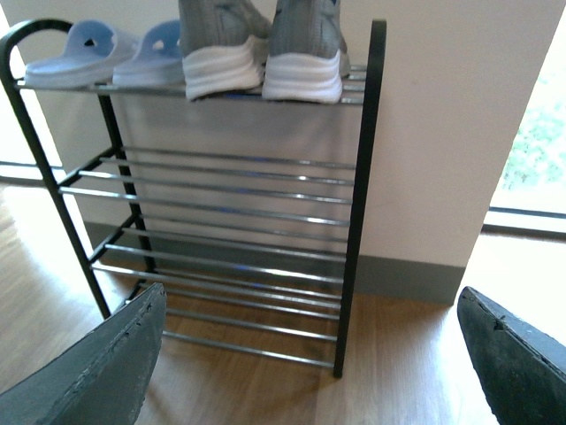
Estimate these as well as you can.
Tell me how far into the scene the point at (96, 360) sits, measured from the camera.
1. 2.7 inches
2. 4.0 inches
1
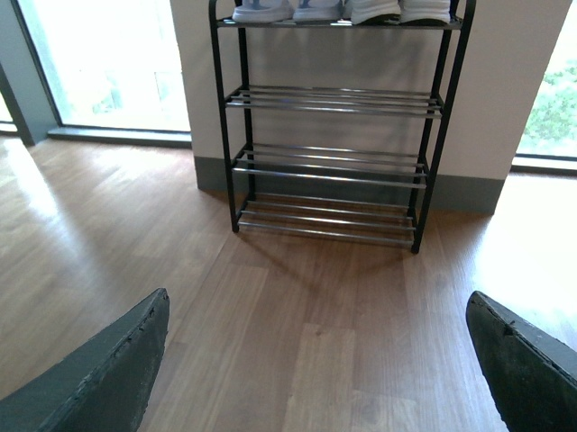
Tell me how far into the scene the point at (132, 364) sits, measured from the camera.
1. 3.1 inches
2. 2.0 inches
1
